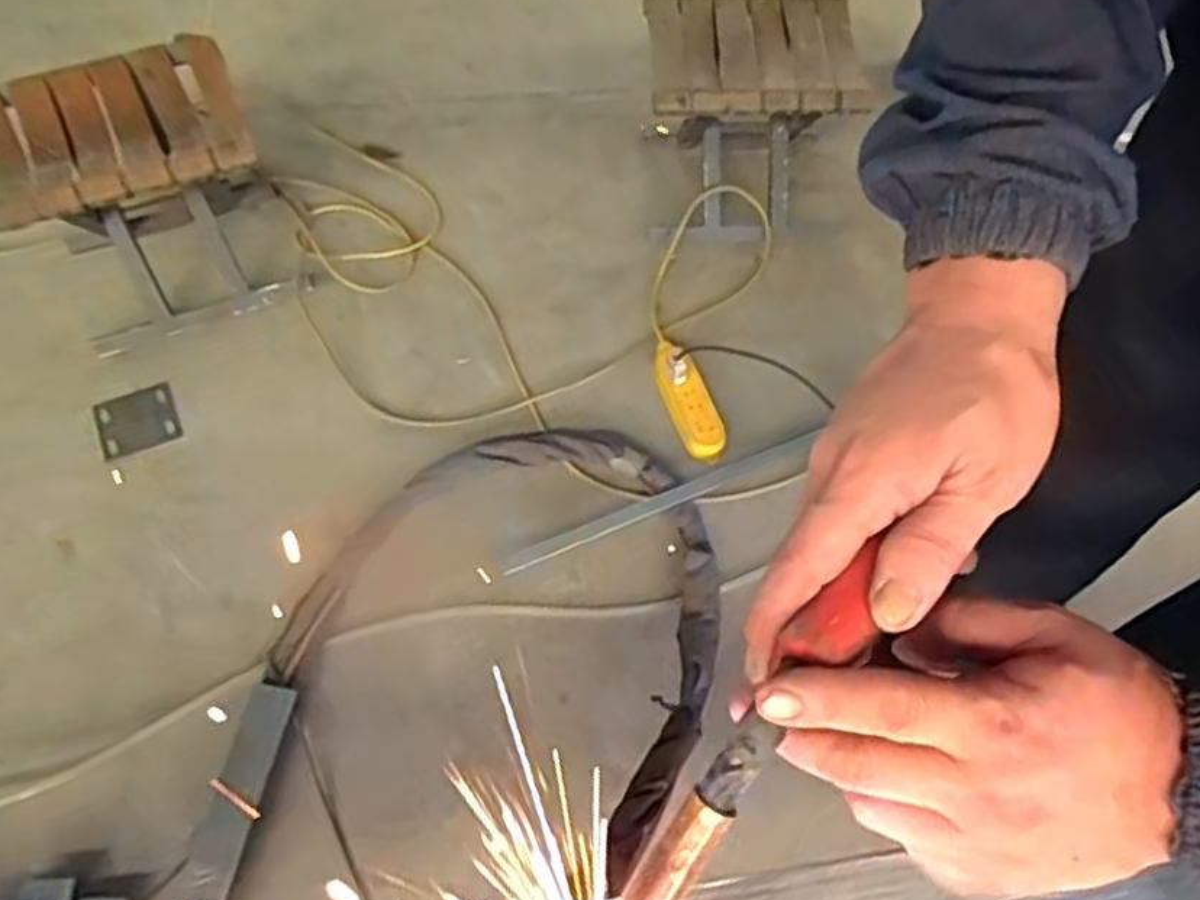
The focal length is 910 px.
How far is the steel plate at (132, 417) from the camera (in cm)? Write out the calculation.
Edges: (97, 435), (177, 408)
Real size ≈ 11.7 cm
Size in the image = √((177 − 97)² + (435 − 408)²) = 84 px
Distance = focal length × real size / size in the image = 910 × 11.7 / 84 = 126.8 cm
